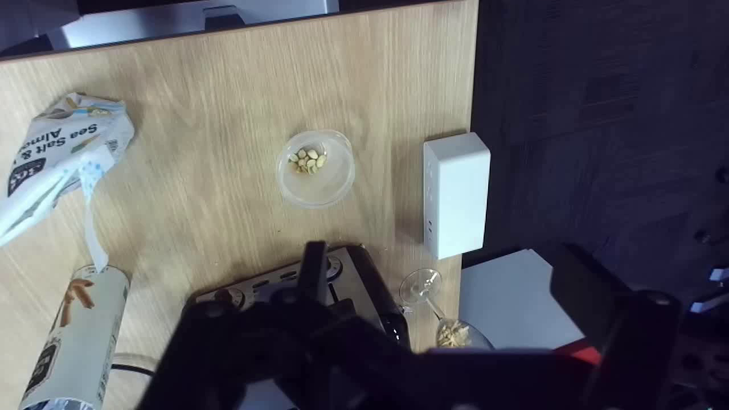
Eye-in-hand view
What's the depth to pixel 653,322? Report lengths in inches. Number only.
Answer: 3.9
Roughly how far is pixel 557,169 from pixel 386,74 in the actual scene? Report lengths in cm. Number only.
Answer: 158.0
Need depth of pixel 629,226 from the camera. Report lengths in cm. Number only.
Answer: 225.9
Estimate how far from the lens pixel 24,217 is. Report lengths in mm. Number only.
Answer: 347
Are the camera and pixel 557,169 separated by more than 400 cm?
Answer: No.
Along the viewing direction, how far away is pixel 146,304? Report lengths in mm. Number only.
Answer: 587
